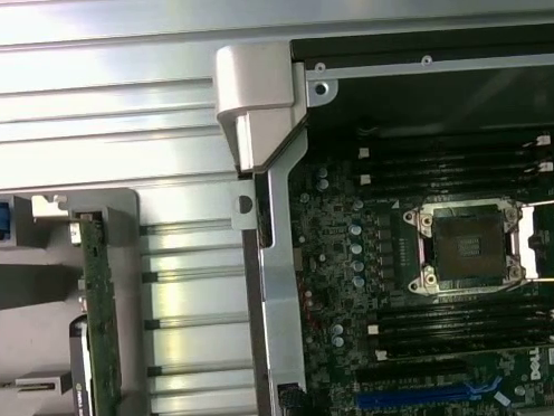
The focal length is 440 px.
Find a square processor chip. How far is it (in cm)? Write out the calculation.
Position in the image: (469, 243)
Edge pixels: (434, 249), (503, 244)
Apparent size = √((503 − 434)² + (249 − 244)²) = 69 px
True size ≈ 5.7 cm
Distance = focal length × true size / apparent size = 440 × 5.7 / 69 = 36.3 cm
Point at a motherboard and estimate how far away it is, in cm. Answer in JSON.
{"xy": [467, 271], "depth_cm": 35.3}
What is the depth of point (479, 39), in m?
0.20
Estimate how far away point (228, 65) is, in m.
0.20
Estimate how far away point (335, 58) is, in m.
0.20
